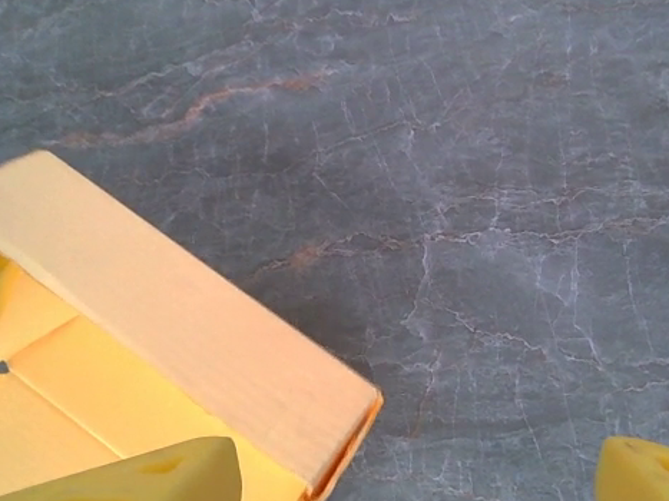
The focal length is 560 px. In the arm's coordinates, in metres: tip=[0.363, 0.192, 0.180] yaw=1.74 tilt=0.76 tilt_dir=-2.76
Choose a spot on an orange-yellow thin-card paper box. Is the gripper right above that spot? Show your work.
Orange-yellow thin-card paper box: at (133, 352)
Where the gripper would land: (489, 434)
Error right in the picture: about -0.093 m
Error up in the picture: about 0.025 m
Picture right, in the arm's axes = (cos(yaw), sin(yaw)) = (cos(1.74), sin(1.74)) = (-0.168, 0.986)
Picture up, in the arm's axes = (-sin(yaw), cos(yaw)) = (-0.986, -0.168)
Move = error right * picture right + error up * picture up = -0.093 * (-0.168, 0.986) + 0.025 * (-0.986, -0.168) = (-0.009, -0.096) m
Goal = tip + move = (0.363, 0.192) + (-0.009, -0.096) = (0.354, 0.096) m
Length of the move = sqrt((-0.009)^2 + (-0.096)^2) = 0.096 m
Lined up (within 0.02 m)? 0.096 >= 0.02, so no
